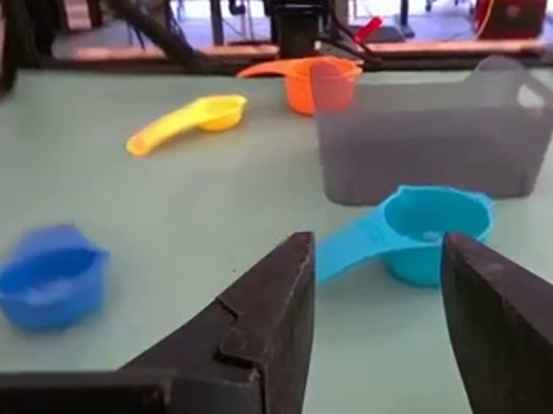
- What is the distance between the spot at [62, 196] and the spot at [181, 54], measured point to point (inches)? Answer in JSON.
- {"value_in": 11.9}
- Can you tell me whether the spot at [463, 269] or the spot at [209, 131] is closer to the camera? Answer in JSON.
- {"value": "spot at [463, 269]"}
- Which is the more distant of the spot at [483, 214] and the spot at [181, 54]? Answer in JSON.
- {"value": "spot at [181, 54]"}
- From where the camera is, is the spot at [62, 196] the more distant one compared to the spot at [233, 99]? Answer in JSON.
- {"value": false}
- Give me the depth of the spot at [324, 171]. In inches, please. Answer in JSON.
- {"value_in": 16.9}
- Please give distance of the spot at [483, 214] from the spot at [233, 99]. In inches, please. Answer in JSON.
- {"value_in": 13.0}
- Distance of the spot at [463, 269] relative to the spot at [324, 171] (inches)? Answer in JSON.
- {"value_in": 13.5}
